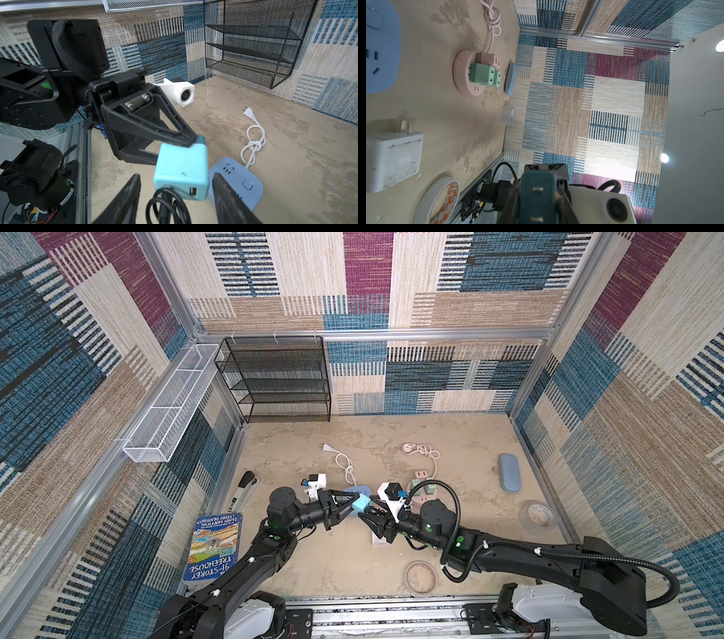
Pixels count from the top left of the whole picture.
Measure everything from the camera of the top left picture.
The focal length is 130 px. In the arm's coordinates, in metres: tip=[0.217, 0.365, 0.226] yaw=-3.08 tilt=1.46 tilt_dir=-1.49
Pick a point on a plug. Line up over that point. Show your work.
Plug: pixel (182, 166)
Going straight down, the gripper lands at: (175, 182)
Offset right in the image ≈ 0.006 m
Offset up in the image ≈ 0.006 m
Image right, in the arm's axes = (cos(yaw), sin(yaw)) = (cos(-3.08), sin(-3.08)) = (-0.998, -0.062)
Image up, in the arm's axes = (-sin(yaw), cos(yaw)) = (0.062, -0.998)
Move = offset right · image right + offset up · image up = 0.006 · (-0.998, -0.062) + 0.006 · (0.062, -0.998) = (-0.006, -0.006) m
Target = tip + move = (0.217, 0.365) + (-0.006, -0.006) = (0.211, 0.359) m
Distance to move = √((-0.006)² + (-0.006)²) = 0.008 m
Already lined up (within 0.02 m)? 0.008 < 0.02, so yes
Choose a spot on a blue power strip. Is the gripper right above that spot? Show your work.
Blue power strip: pixel (238, 184)
Going straight down, the gripper lands at: (175, 182)
Offset right in the image ≈ 0.105 m
Offset up in the image ≈ 0.086 m
Image right, in the arm's axes = (cos(yaw), sin(yaw)) = (cos(-3.08), sin(-3.08)) = (-0.998, -0.062)
Image up, in the arm's axes = (-sin(yaw), cos(yaw)) = (0.062, -0.998)
Move = offset right · image right + offset up · image up = 0.105 · (-0.998, -0.062) + 0.086 · (0.062, -0.998) = (-0.099, -0.092) m
Target = tip + move = (0.217, 0.365) + (-0.099, -0.092) = (0.118, 0.273) m
Distance to move = √((-0.099)² + (-0.092)²) = 0.135 m
Lined up (within 0.02 m)? 0.135 ≥ 0.02, so no
